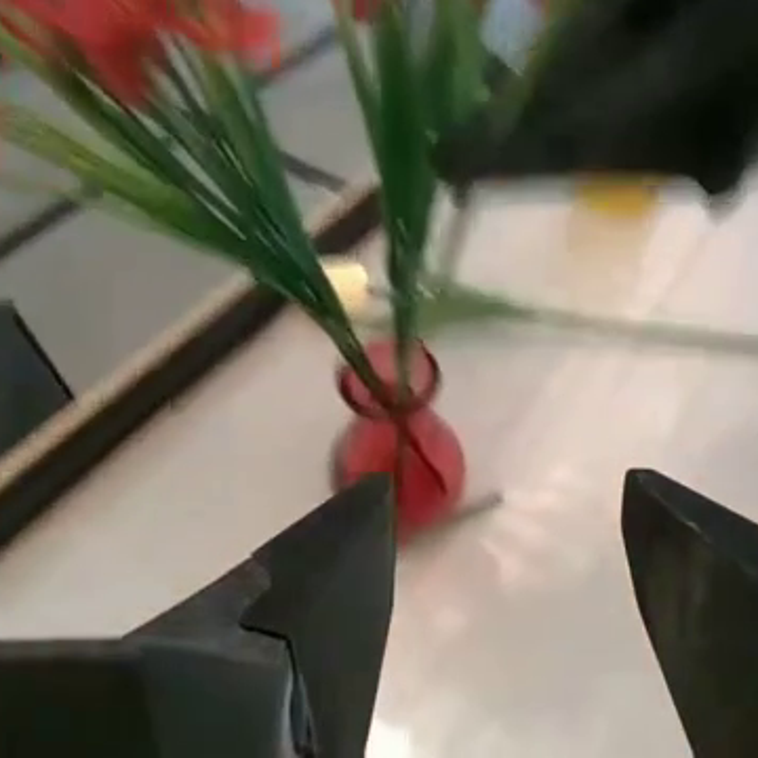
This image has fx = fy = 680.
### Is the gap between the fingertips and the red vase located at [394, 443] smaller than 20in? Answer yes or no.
Yes.

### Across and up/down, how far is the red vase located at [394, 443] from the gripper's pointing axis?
Left 1.3in / down 2.8in.

